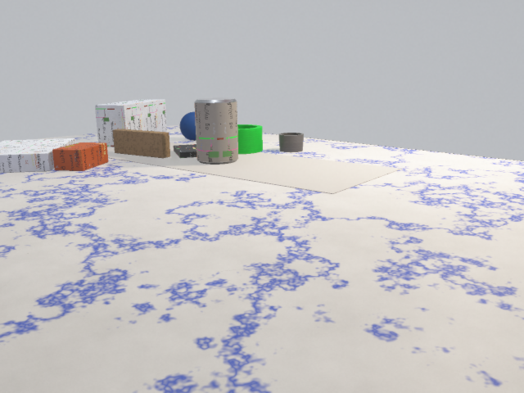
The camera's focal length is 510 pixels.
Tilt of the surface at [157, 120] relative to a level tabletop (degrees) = 90
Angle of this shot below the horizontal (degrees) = 14
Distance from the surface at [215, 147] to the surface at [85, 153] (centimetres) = 22
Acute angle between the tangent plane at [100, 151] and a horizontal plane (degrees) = 90
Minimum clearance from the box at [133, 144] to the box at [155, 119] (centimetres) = 6
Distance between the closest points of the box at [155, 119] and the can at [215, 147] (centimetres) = 25
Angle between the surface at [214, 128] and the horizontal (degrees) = 90
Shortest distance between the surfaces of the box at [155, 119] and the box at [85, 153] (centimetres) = 17
